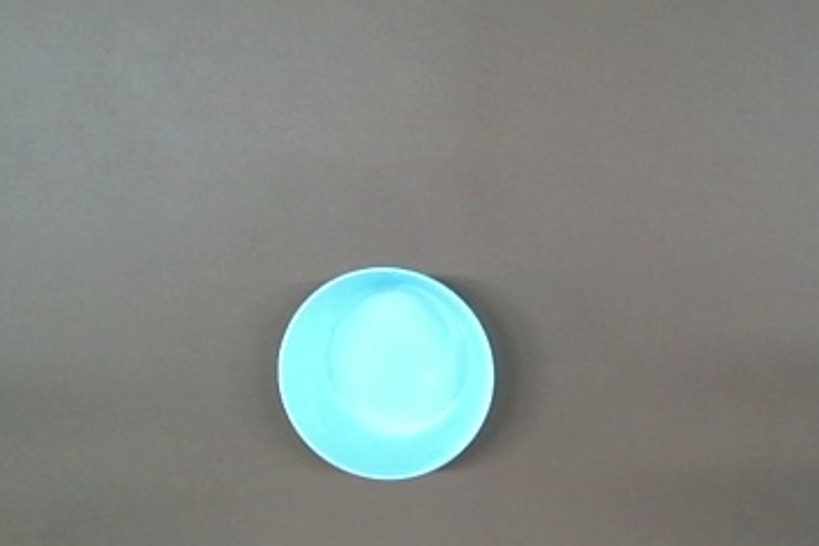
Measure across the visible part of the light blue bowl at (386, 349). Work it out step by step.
Real span: about 12.0 cm
Opposite edges: (277, 373), (492, 373)
Span in the image = 492 - 277 = 215 px
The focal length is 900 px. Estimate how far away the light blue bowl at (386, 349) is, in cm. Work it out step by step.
Depth = focal length * real span / span in the image = 900 * 12.0 / 215 = 50.2 cm
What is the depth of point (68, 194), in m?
0.524
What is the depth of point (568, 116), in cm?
51.0
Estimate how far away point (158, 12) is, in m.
0.507
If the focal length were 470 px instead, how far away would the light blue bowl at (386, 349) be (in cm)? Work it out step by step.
Depth = focal length * real span / span in the image = 470 * 12.0 / 215 = 26.2 cm
